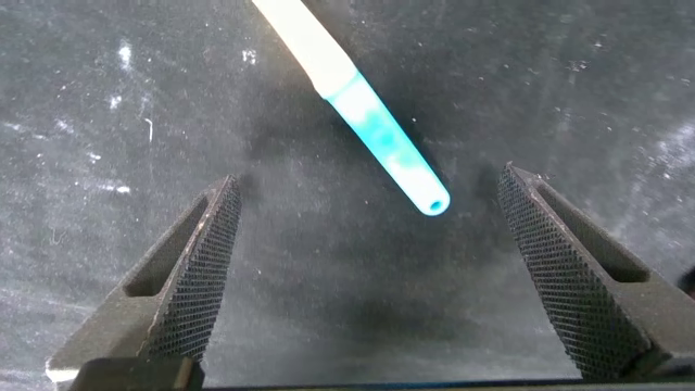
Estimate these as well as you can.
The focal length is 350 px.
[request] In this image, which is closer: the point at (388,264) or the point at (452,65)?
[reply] The point at (452,65).
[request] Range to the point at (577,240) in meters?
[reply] ~0.087 meters.
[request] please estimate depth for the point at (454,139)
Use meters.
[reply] ~0.137 meters.
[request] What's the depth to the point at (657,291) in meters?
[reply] ~0.072 meters.
